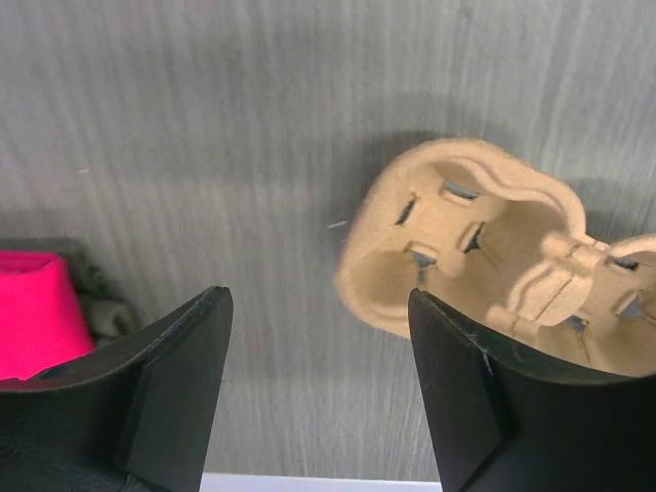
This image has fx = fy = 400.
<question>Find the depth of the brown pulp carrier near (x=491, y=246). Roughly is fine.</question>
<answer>9 in</answer>
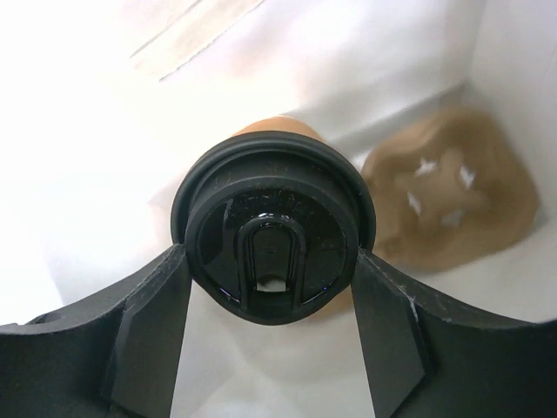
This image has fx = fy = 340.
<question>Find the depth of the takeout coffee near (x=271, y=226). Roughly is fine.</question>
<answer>5 in</answer>
